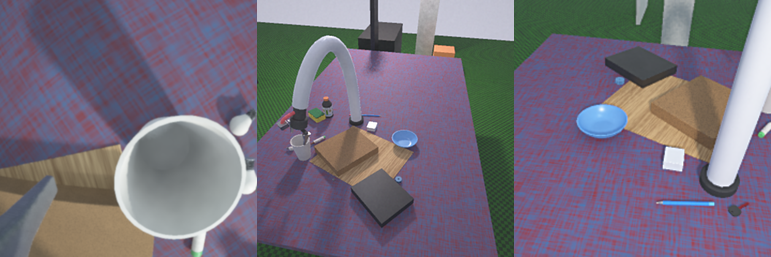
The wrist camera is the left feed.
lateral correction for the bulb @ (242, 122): right
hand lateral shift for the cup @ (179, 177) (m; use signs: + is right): 0.025
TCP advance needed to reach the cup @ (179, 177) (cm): 10.2
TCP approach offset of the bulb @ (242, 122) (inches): 5.0
